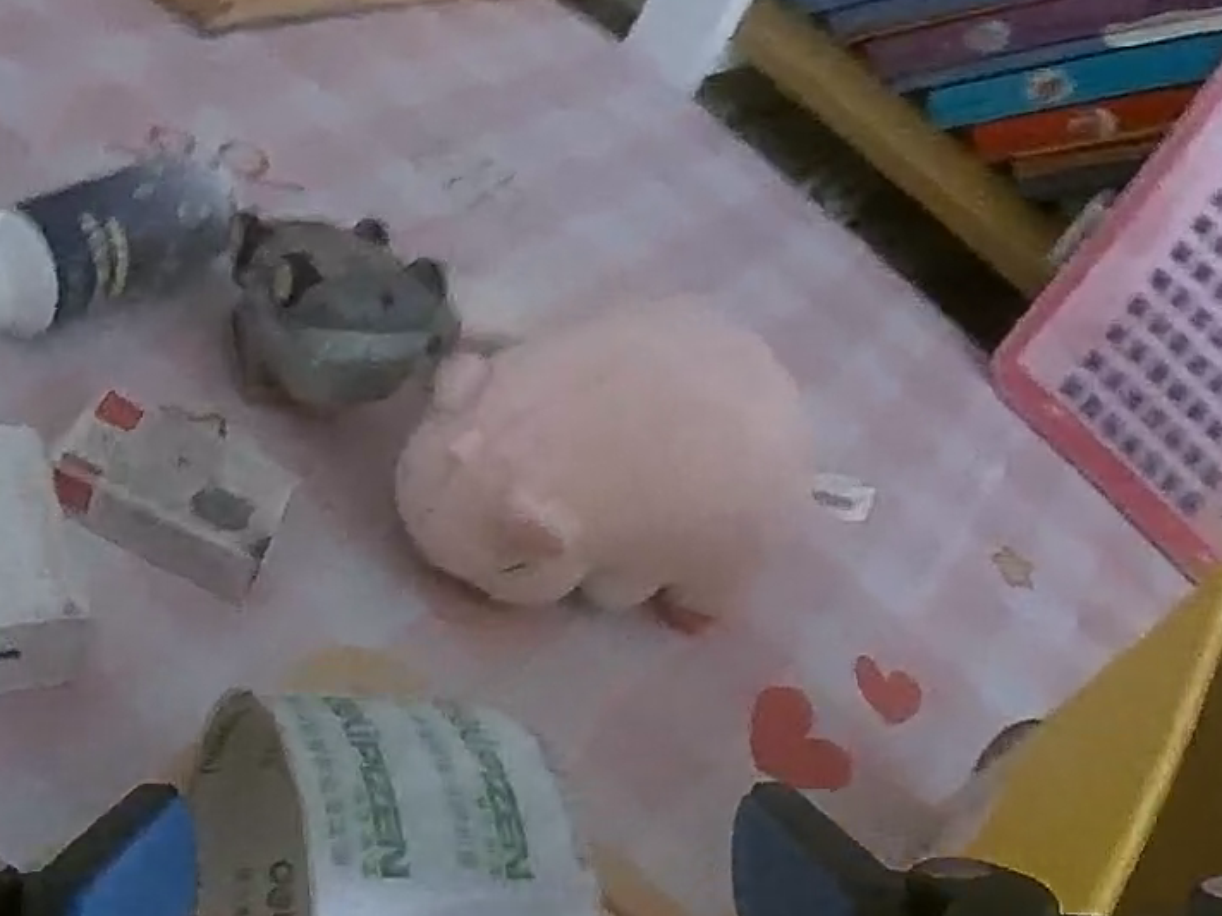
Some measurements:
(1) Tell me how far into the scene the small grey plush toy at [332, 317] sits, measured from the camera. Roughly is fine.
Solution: The depth is 31 cm.
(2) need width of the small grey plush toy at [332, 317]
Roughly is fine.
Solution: Maybe 6 cm.
